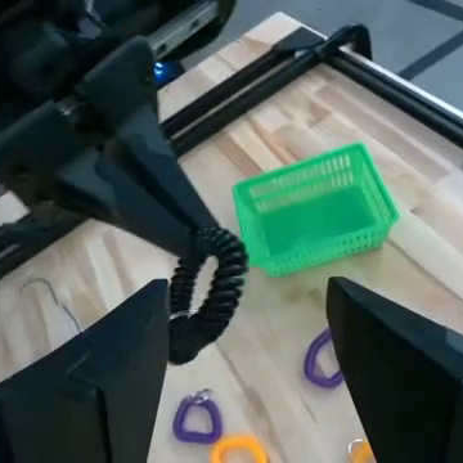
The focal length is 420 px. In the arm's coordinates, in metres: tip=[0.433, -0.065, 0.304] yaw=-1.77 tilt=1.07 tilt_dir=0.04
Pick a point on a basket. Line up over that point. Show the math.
Basket: at (315, 211)
Going straight down, the gripper lands: below the picture
Error right in the picture ≈ -0.015 m
Error up in the picture ≈ 0.264 m
Picture right, in the arm's axes = (cos(yaw), sin(yaw)) = (cos(-1.77), sin(-1.77)) = (-0.198, -0.980)
Picture up, in the arm's axes = (-sin(yaw), cos(yaw)) = (0.980, -0.198)
Move = error right × picture right + error up × picture up = -0.015 × (-0.198, -0.980) + 0.264 × (0.980, -0.198) = (0.262, -0.038) m
Goal = tip + move = (0.433, -0.065) + (0.262, -0.038) = (0.695, -0.103) m
Distance to move = √(0.262² + (-0.038)²) = 0.265 m
Lined up before the move (within 0.02 m)? 0.265 ≥ 0.02, so no
